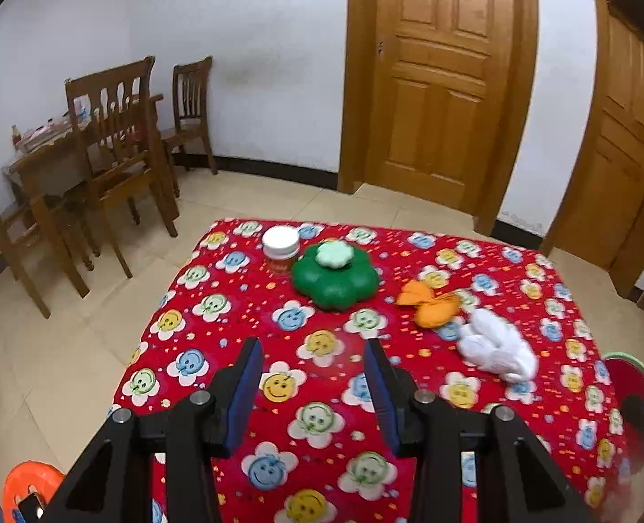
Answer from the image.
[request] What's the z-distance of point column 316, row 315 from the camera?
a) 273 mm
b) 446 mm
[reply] a
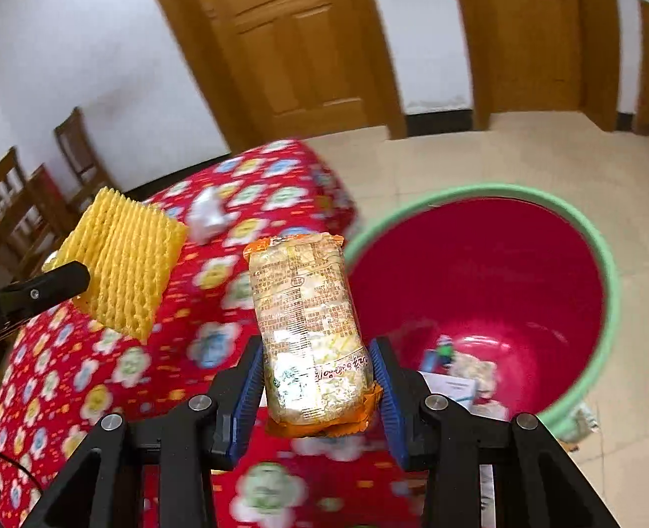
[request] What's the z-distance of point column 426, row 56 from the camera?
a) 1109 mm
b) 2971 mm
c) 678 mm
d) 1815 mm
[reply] a
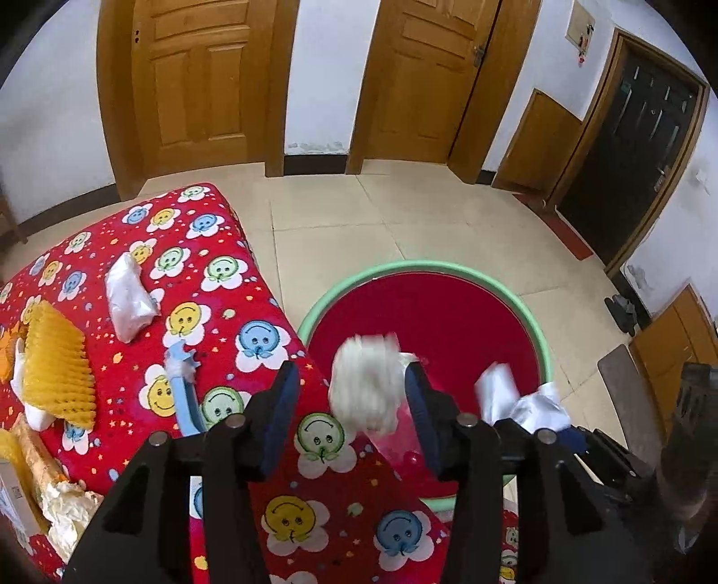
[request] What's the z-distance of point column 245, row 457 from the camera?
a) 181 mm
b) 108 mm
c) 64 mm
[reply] c
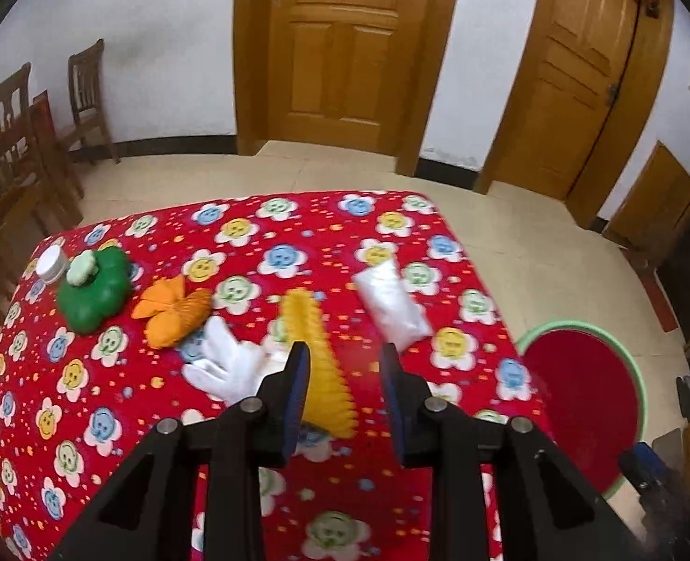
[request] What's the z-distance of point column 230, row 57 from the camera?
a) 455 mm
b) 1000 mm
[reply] b
